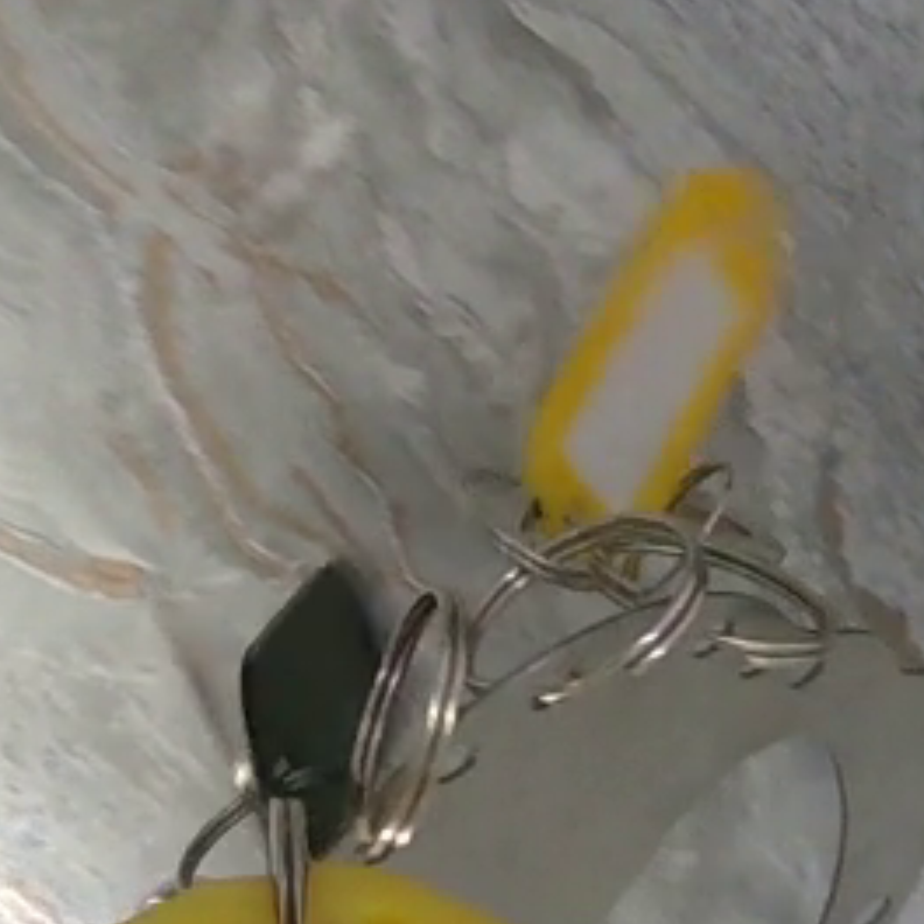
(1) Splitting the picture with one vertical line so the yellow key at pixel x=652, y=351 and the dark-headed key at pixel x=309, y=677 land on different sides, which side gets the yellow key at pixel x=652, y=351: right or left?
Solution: Right
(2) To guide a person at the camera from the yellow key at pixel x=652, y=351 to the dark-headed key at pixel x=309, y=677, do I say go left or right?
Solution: Left
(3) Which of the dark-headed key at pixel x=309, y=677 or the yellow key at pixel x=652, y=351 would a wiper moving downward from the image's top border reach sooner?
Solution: The yellow key
